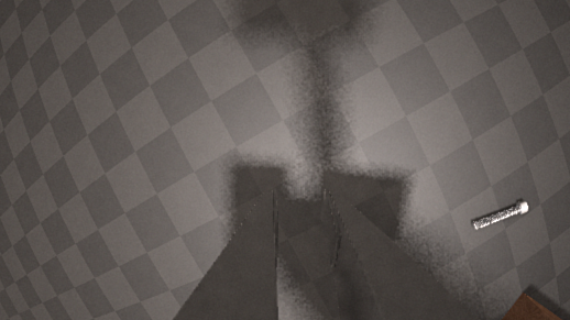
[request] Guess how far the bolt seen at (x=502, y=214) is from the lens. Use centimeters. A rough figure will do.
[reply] Depth: 17 cm.
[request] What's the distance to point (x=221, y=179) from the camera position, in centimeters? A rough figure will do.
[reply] 19 cm from the camera.
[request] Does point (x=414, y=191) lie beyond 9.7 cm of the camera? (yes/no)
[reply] Yes.
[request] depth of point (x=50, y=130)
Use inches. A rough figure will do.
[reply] It's roughly 8 in from the lens.
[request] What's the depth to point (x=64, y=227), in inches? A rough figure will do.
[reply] I'd estimate 8 in.
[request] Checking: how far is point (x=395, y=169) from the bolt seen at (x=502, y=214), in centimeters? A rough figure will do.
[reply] About 8 cm apart.
